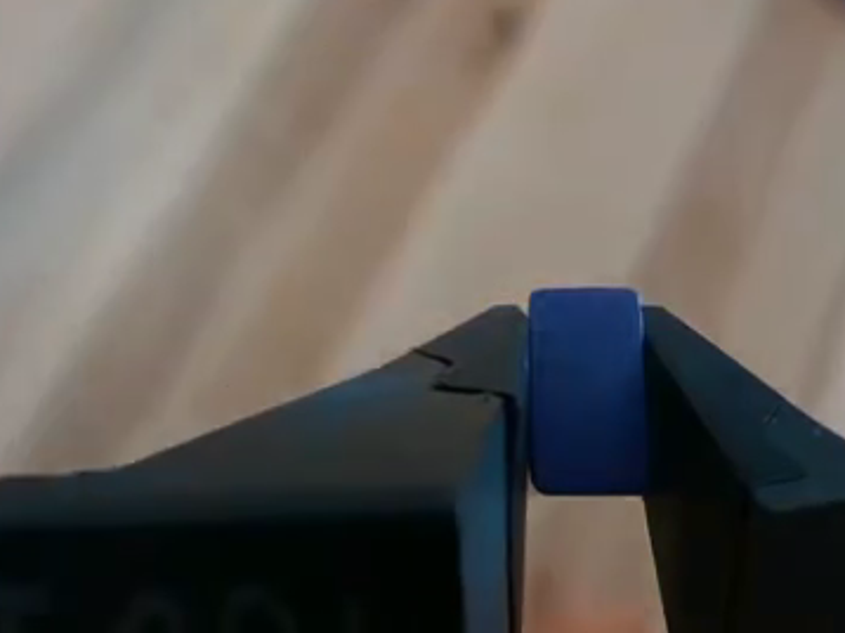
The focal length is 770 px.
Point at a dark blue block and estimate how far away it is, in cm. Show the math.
Pixel: (581, 383)
Endpoints: (586, 289), (589, 494)
Size in the image = √((589 - 586)² + (494 - 289)²) = 205 px
Real size ≈ 2.5 cm
Distance from the camera = focal length × real size / size in the image = 770 × 2.5 / 205 = 9.4 cm
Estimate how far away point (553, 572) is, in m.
0.284
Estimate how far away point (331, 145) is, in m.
0.283
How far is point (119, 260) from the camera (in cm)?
25.4
